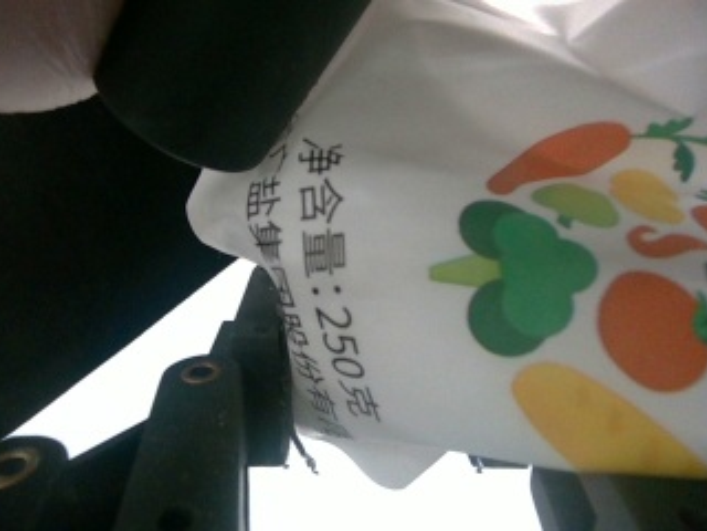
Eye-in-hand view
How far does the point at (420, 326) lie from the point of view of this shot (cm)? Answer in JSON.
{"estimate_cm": 6.6}

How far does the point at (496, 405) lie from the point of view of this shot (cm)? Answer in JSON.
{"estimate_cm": 6.4}

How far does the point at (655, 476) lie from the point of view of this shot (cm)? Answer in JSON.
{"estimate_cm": 5.7}

